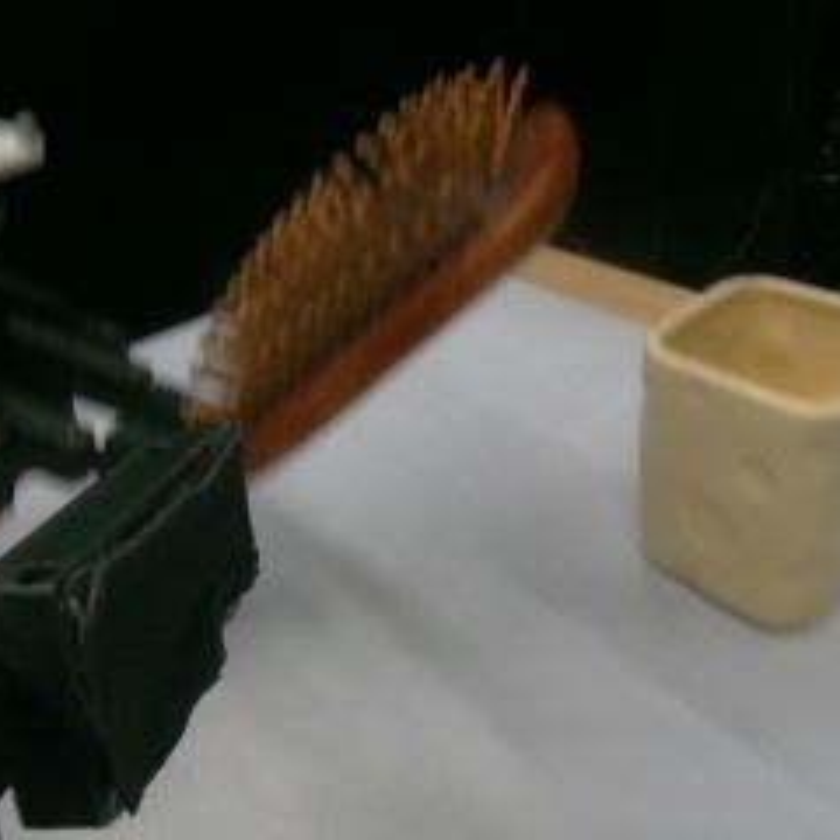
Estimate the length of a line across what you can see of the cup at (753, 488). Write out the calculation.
Actual span ~ 13.2 cm
Edges: (725, 606), (803, 286)
Apparent span = sqrt((803 - 725)**2 + (606 - 286)**2) = 329 px
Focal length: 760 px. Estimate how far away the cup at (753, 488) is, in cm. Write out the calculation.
Depth = focal length * actual span / apparent span = 760 * 13.2 / 329 = 30.5 cm
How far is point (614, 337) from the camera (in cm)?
51.4
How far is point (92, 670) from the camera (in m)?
0.06
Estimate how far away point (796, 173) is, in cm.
146.6
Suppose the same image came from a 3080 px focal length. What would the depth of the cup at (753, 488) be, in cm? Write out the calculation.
Depth = focal length * actual span / apparent span = 3080 * 13.2 / 329 = 123.6 cm
